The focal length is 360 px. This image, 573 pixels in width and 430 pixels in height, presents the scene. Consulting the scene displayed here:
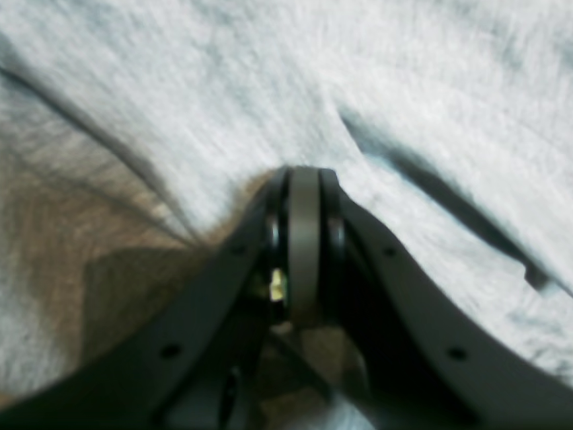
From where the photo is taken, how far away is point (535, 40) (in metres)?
0.12

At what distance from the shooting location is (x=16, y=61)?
0.09m

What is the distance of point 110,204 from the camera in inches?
3.90

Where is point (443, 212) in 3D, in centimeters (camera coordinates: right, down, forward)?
(4.9, -0.1, 11.0)

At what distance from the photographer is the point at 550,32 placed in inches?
4.50

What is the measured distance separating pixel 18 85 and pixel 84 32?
0.069 feet

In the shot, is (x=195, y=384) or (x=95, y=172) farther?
(x=95, y=172)

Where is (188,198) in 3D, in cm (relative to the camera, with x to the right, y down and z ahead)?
(-2.5, -0.4, 9.8)

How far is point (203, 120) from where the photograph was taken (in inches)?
3.95

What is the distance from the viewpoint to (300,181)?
0.316 feet

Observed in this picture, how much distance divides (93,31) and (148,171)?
3.7 cm

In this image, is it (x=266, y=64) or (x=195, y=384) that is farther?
(x=266, y=64)

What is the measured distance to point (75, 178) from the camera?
0.320 ft

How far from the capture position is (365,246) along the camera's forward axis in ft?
0.27

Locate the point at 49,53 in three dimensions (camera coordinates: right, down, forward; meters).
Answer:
(-0.058, -0.040, 0.093)

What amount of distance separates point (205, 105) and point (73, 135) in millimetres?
34

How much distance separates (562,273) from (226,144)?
0.374ft

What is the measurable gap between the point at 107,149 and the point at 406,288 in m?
0.08

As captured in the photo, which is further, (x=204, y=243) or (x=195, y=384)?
(x=204, y=243)

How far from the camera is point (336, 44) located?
106mm

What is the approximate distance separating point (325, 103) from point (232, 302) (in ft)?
0.20
